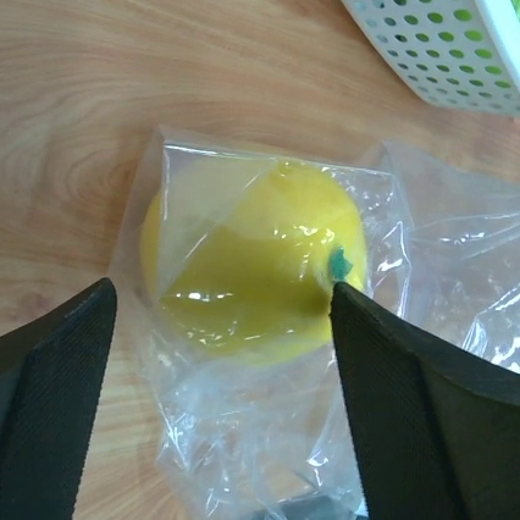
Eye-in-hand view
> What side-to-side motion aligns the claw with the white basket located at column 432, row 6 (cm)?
8.2 centimeters right
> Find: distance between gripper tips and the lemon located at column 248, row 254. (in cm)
1.6 centimeters
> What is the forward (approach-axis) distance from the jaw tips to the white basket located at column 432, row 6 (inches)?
4.2 inches
